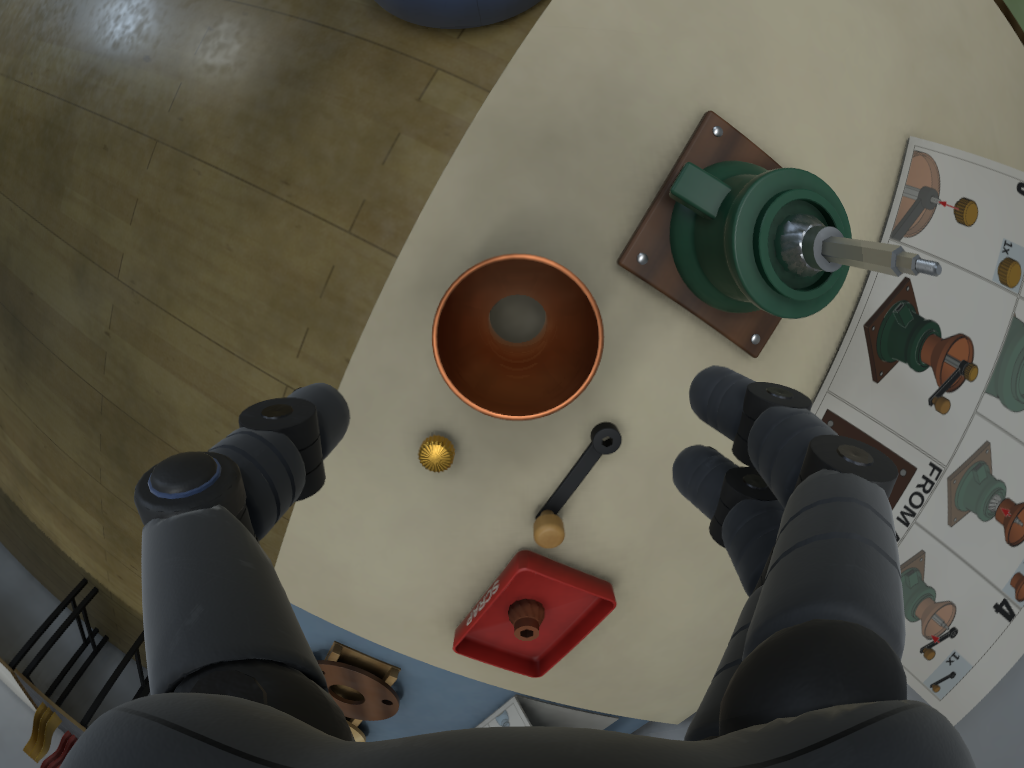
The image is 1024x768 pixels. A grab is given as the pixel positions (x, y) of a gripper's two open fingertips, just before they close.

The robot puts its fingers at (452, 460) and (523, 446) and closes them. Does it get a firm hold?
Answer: No

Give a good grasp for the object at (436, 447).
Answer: [[409, 438], [467, 458]]

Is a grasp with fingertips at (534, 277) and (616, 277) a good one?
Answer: No

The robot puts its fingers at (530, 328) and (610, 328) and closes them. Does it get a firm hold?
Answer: Yes

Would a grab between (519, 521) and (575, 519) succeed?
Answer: Yes

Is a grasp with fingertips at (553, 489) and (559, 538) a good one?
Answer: Yes

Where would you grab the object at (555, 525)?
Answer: [[520, 518], [574, 513]]

